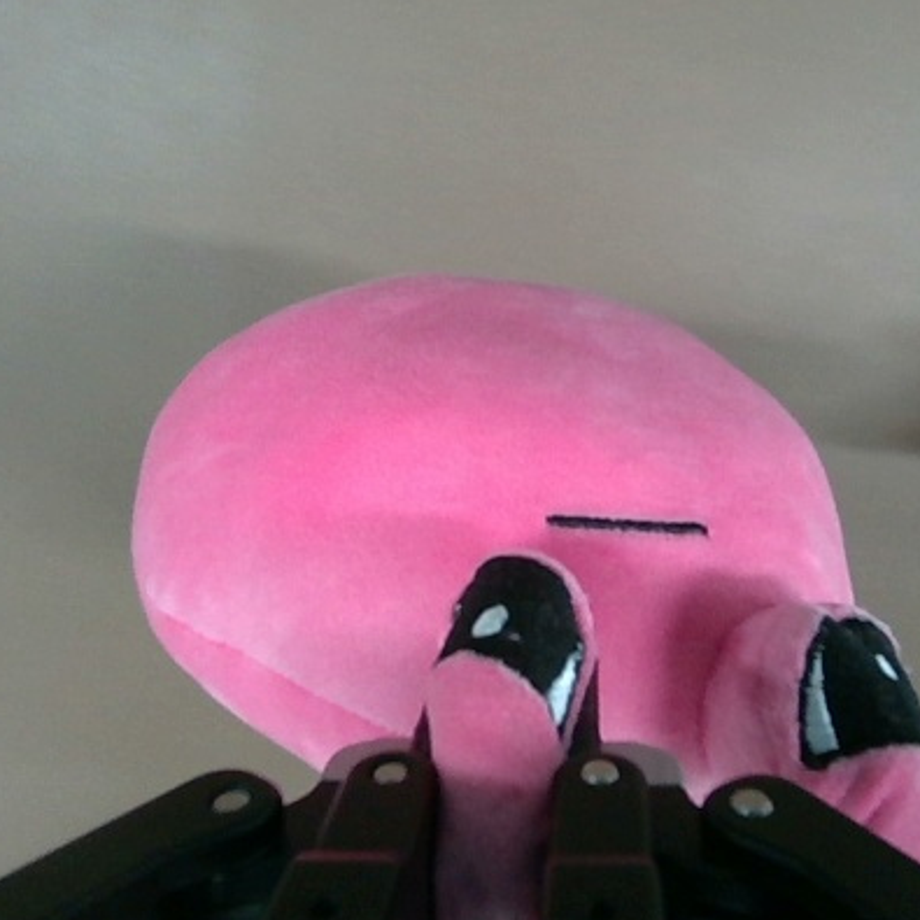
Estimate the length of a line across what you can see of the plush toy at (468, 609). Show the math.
True size ~ 15.1 cm
Edge pixels: (169, 647), (844, 562)
Apparent size = sqrt((844 - 169)**2 + (647 - 562)**2) = 680 px
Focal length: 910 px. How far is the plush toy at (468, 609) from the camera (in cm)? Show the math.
Depth = focal length * true size / apparent size = 910 * 15.1 / 680 = 20.2 cm
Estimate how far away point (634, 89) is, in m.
0.440
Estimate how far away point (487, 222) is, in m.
0.445
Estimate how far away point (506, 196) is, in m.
0.444
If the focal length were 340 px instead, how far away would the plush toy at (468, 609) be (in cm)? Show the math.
Depth = focal length * true size / apparent size = 340 * 15.1 / 680 = 7.5 cm
